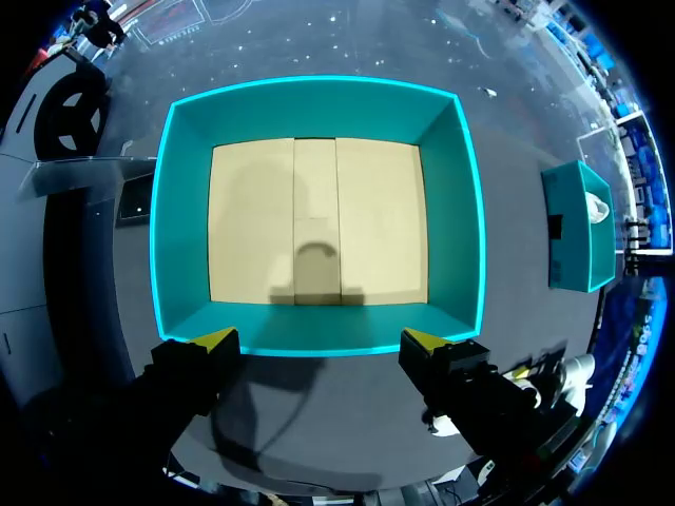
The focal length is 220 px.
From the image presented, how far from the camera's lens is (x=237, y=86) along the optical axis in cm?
19.2

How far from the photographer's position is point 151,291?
326mm

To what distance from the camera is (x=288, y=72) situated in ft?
1.074

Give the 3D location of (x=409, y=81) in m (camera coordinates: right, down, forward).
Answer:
(0.163, -0.348, 0.336)

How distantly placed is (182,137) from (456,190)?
368 millimetres

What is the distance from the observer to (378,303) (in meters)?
0.335

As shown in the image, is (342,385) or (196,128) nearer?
(196,128)

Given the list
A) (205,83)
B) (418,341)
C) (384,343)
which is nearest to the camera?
(418,341)

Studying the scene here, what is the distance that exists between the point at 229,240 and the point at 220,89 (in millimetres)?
226

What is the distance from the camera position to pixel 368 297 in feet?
1.099

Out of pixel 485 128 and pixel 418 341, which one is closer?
pixel 418 341

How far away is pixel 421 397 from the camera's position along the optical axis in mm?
346

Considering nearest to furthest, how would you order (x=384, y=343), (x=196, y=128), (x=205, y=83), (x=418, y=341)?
(x=418, y=341) < (x=384, y=343) < (x=196, y=128) < (x=205, y=83)

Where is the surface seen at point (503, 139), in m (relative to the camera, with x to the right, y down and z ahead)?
(0.398, -0.258, 0.345)

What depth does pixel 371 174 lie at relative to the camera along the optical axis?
0.332 meters

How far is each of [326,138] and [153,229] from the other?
28.3 centimetres

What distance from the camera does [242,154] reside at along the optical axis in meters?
0.323

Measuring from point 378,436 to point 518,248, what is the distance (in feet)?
1.642

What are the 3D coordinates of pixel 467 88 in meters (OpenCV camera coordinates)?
(0.324, -0.385, 0.340)

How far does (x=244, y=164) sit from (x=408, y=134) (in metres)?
0.269

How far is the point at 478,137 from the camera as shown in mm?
343

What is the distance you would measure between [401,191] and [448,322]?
210 millimetres

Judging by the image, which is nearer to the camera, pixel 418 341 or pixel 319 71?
pixel 418 341
